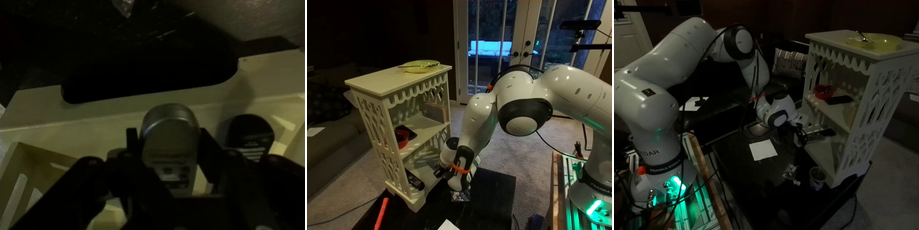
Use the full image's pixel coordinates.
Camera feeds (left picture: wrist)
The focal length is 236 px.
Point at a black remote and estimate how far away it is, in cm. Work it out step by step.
Pixel: (251, 136)
Endpoints: (229, 125), (271, 145)
Size in pixels = √((271 − 229)² + (145 − 125)²) = 47 px
Actual size ≈ 5.2 cm
Depth = focal length × actual size / size in pixels = 236 × 5.2 / 47 = 26.1 cm
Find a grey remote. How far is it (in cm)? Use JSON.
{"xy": [169, 139], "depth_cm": 15.7}
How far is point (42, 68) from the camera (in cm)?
34.9
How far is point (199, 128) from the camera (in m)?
0.159
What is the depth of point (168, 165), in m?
0.166
